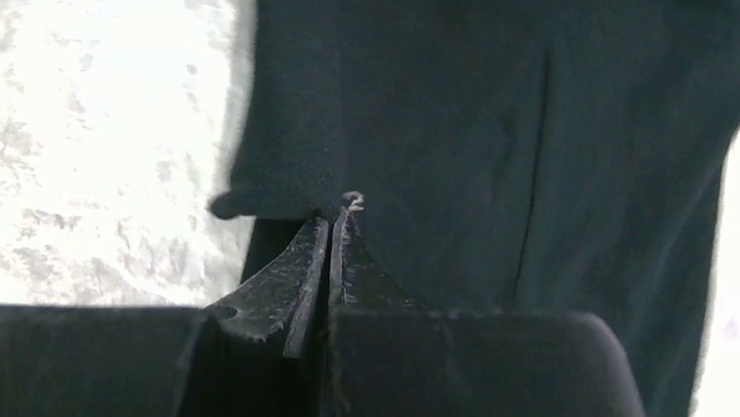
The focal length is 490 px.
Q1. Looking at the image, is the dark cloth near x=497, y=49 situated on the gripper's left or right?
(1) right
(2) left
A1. 1

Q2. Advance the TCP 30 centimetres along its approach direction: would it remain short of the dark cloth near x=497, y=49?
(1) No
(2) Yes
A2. 1

